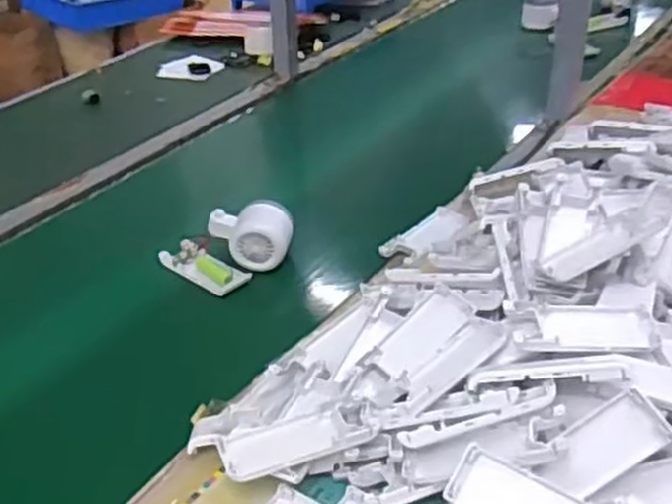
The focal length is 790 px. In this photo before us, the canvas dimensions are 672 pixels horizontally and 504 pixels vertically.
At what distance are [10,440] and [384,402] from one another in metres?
0.31

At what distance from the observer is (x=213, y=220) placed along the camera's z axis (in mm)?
800

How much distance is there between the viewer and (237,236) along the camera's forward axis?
30.82 inches

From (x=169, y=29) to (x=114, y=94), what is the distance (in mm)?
337

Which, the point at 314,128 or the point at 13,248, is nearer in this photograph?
the point at 13,248

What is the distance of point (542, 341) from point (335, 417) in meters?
0.15

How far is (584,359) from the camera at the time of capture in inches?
21.92

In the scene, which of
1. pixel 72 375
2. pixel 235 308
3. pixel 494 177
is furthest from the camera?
pixel 494 177

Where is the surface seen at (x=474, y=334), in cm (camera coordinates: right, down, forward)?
(10.1, 6.1, 58.6)

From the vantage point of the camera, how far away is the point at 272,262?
788mm

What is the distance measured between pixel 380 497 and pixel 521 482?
0.282ft

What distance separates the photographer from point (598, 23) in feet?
4.82

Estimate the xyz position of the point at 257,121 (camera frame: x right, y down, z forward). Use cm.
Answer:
(-12.7, -20.8, 125.7)

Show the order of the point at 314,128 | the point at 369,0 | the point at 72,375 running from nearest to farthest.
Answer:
the point at 72,375 < the point at 314,128 < the point at 369,0

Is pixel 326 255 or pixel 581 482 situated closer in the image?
pixel 581 482

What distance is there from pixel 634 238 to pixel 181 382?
41.5 cm

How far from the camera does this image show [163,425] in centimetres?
72.2

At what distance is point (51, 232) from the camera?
0.91 meters

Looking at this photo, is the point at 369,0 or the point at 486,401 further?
the point at 369,0

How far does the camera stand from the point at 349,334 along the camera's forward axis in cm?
61.6

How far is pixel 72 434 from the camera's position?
2.171 ft

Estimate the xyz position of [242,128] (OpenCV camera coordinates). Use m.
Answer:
(-0.147, -0.191, 1.222)

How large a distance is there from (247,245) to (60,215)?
0.929 ft
